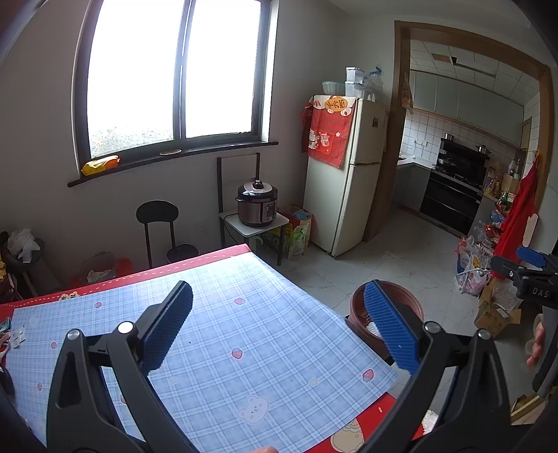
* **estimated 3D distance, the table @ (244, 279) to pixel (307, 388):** 14.3 in.
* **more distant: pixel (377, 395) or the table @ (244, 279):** The table @ (244, 279).
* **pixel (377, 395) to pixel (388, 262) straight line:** 70.4 in.
